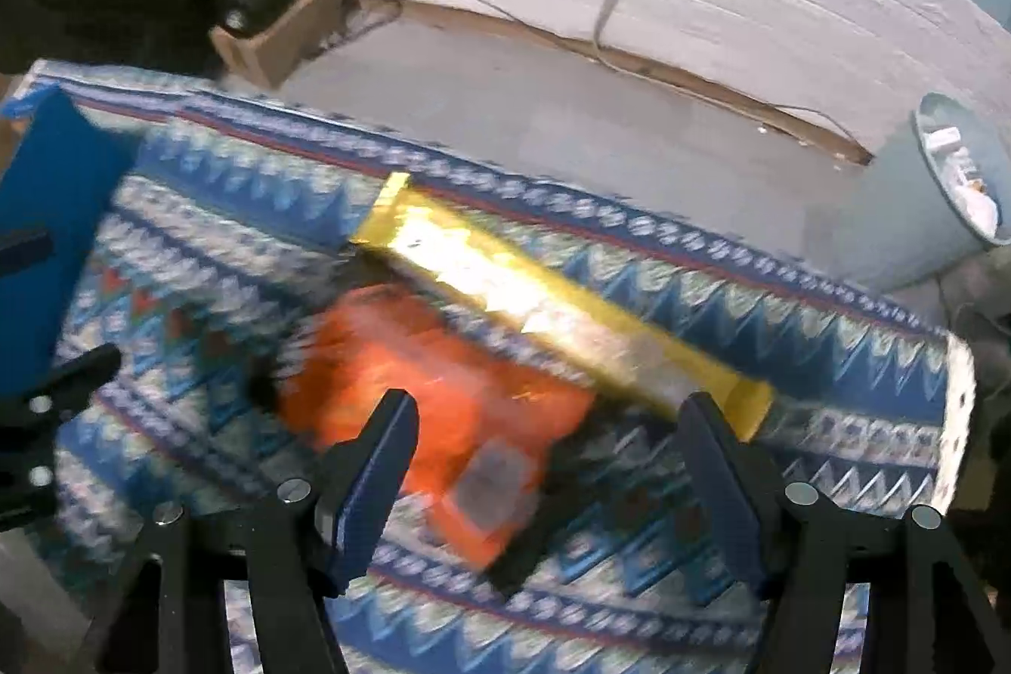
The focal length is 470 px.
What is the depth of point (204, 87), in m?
0.25
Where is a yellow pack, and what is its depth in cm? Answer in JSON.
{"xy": [552, 308], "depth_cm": 20.3}
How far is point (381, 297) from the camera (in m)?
0.20
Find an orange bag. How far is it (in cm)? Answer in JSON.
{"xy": [431, 376], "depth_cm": 16.3}
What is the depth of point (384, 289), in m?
0.21
